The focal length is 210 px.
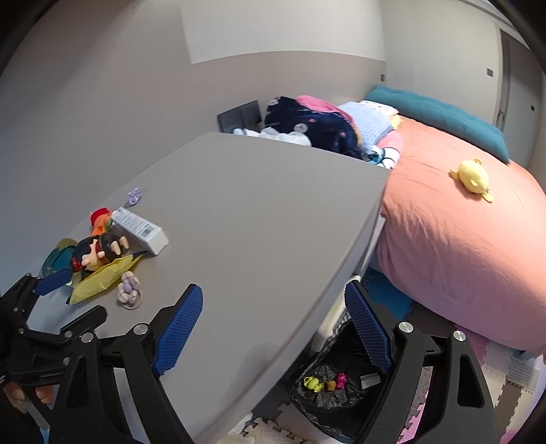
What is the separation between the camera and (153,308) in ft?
0.618

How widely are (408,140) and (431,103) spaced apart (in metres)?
0.757

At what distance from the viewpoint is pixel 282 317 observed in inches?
6.82

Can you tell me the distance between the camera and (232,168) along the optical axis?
14.24 inches

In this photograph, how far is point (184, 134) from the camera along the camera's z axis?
0.494m

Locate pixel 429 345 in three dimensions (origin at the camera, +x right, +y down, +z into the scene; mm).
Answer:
(65, 48, 59)

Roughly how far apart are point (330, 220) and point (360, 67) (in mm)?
1661

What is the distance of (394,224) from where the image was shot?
650mm

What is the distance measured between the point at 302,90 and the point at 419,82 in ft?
7.033

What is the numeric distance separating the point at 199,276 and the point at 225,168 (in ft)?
0.736

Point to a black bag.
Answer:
(327, 396)

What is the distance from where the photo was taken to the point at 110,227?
28.3 centimetres

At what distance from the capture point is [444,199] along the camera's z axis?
620mm

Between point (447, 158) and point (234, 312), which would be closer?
point (234, 312)

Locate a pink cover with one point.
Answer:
[461, 245]

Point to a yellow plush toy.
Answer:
(473, 177)

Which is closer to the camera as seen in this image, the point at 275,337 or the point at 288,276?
the point at 275,337

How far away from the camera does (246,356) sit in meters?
0.151

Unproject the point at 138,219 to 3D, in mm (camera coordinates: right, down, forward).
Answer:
(-191, -16, 255)
